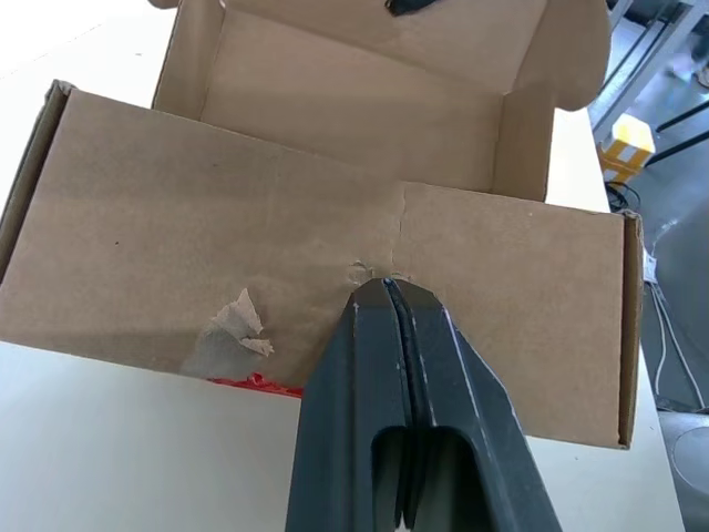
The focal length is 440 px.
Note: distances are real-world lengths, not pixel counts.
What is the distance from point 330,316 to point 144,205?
0.167 ft

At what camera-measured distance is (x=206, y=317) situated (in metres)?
0.101

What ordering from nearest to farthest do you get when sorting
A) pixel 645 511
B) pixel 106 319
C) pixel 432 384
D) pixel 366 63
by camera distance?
1. pixel 432 384
2. pixel 106 319
3. pixel 645 511
4. pixel 366 63

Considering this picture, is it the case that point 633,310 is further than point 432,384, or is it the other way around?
point 633,310

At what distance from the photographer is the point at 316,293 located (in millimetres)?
105

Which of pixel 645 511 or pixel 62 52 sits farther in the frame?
pixel 62 52

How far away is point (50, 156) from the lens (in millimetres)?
100

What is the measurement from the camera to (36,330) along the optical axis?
0.309 ft

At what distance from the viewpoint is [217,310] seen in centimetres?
10.1

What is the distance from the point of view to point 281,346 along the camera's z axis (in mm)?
101

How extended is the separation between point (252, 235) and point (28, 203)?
51 mm

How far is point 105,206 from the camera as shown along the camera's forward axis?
0.101m

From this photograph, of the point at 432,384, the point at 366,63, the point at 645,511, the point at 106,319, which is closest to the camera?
the point at 432,384

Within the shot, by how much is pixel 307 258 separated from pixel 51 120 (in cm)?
6.8

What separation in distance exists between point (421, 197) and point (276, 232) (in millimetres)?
37

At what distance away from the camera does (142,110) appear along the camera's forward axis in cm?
10.6

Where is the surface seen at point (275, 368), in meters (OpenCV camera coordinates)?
(-0.018, 0.023, 0.100)

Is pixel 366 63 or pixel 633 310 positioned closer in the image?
pixel 633 310

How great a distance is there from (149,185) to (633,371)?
0.123 m

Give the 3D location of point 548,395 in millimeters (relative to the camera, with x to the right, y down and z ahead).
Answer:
(46, 30, 103)

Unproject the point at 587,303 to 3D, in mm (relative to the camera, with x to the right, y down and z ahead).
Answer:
(58, 9, 107)

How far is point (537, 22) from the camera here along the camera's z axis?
0.233 m
